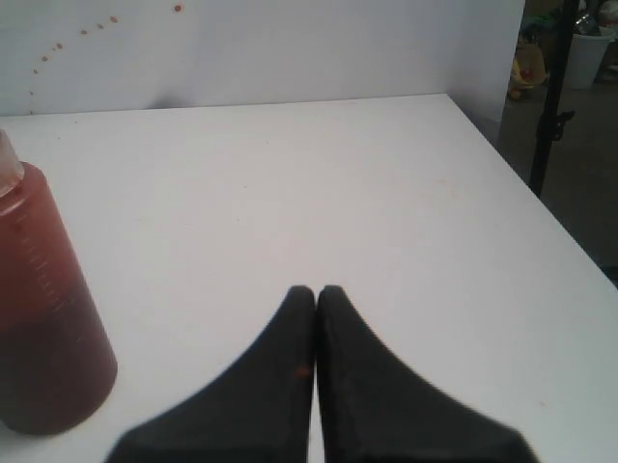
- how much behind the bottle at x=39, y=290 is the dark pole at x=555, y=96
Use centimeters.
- 51.8 cm
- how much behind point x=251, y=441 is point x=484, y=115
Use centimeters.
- 68.2 cm
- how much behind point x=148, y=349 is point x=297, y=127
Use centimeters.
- 30.5 cm
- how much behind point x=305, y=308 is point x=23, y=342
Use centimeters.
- 14.0 cm
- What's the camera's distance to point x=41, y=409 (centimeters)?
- 26.7 cm
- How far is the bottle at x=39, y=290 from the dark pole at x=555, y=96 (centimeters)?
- 76.9 cm
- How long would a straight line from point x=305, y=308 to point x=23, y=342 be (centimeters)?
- 20.6 cm
